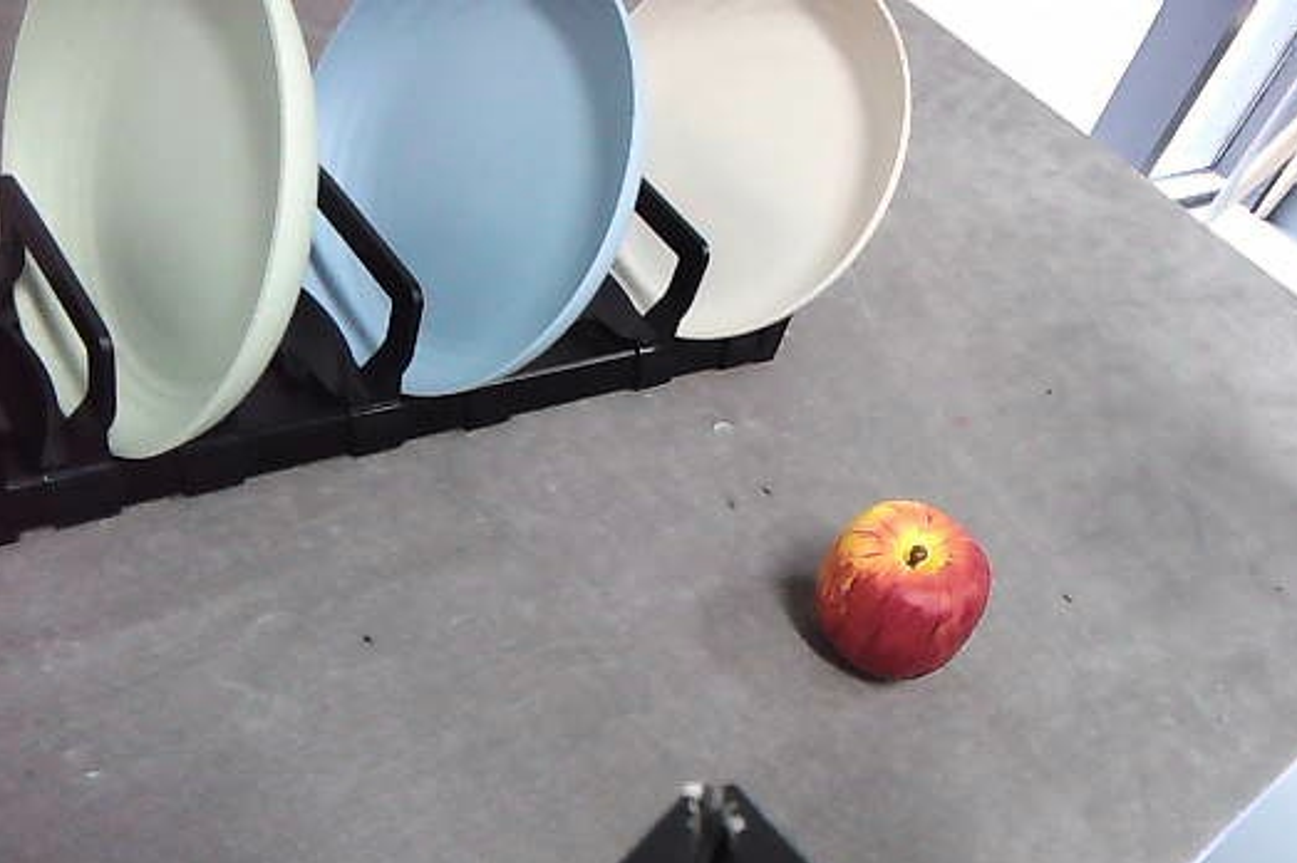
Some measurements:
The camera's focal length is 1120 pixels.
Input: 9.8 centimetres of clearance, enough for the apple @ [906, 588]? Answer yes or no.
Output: Yes.
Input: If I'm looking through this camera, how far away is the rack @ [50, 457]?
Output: 41.1 centimetres.
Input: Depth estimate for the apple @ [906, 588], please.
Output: 45.8 centimetres.
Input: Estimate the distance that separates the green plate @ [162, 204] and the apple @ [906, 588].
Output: 32.3 centimetres.
